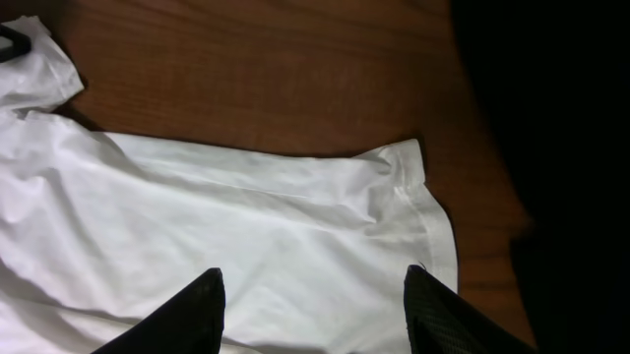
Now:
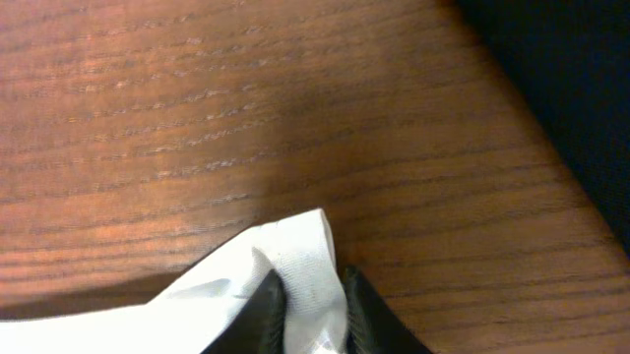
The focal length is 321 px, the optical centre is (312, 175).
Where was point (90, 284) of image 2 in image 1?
[318, 153]
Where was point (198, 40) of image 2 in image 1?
[384, 79]
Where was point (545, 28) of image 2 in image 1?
[506, 106]
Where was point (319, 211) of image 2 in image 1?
[413, 145]
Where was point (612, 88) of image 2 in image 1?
[523, 131]
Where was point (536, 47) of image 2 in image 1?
[501, 112]
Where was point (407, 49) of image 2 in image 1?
[456, 101]
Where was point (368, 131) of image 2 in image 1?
[436, 125]
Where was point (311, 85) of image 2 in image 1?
[420, 104]
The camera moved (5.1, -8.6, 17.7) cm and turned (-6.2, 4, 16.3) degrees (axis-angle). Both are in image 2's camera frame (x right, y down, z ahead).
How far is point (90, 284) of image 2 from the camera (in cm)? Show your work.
In image 1: (318, 153)
Lens distortion: small
Corrected for the turn = (318, 153) rotated by (6.2, -4, -16.3) degrees = (284, 120)
Shift in x = 284 - 90 = 194 px
Pixels from centre = 284 - 312 = -28 px
Depth = (focal length * move right - pixels from centre * move ahead) / shift = (321 * 5.1 - (-28) * 17.7) / 194 = (1637.1 - (-495.6)) / 194 = 2132.7 / 194 = 11.0 cm
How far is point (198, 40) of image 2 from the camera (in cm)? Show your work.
In image 1: (384, 79)
Lens distortion: small
Corrected for the turn = (384, 79) rotated by (6.2, -4, -16.3) degrees = (328, 27)
Shift in x = 328 - 198 = 130 px
Pixels from centre = 328 - 312 = 16 px
Depth = (focal length * move right - pixels from centre * move ahead) / shift = (321 * 5.1 - 16 * 17.7) / 130 = (1637.1 - 283.2) / 130 = 1353.9 / 130 = 10.4 cm
